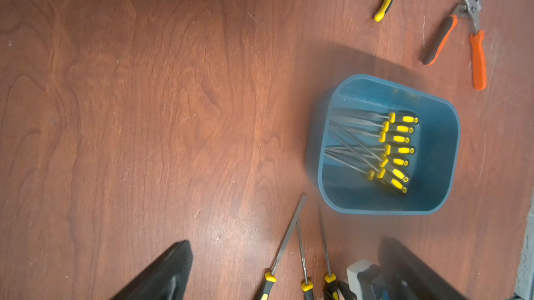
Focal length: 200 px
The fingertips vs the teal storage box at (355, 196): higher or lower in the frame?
lower

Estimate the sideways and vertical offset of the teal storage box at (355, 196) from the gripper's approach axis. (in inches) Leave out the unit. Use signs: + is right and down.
[+4.0, +5.0]

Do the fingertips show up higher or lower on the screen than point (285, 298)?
higher

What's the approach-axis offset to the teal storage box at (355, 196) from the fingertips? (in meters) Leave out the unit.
0.167

